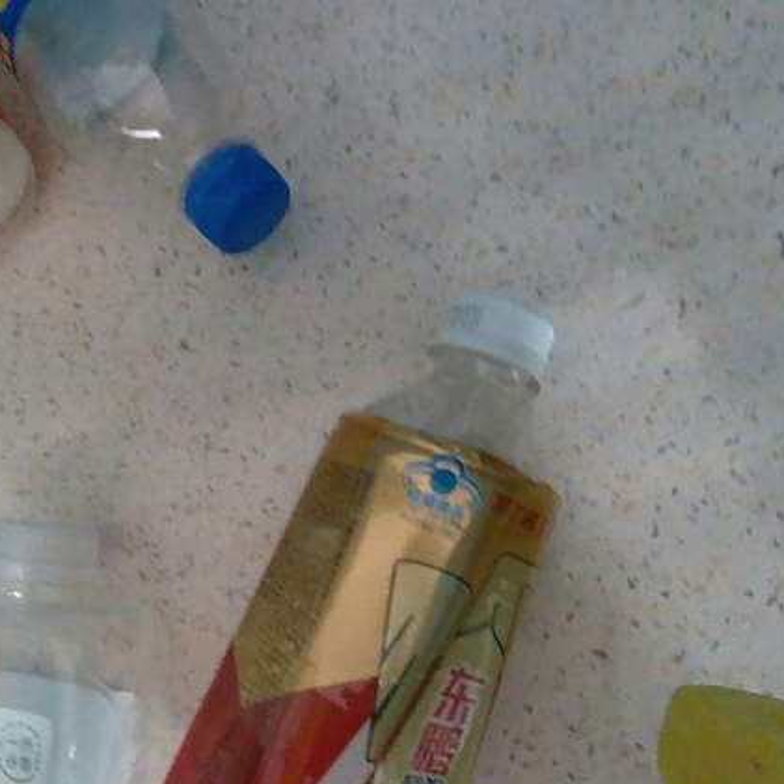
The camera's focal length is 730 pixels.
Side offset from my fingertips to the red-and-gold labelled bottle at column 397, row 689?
Right by 23 mm.
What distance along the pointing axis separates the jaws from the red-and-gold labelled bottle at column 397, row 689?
56 mm.
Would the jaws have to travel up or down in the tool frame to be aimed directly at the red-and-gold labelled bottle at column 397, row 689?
Down.
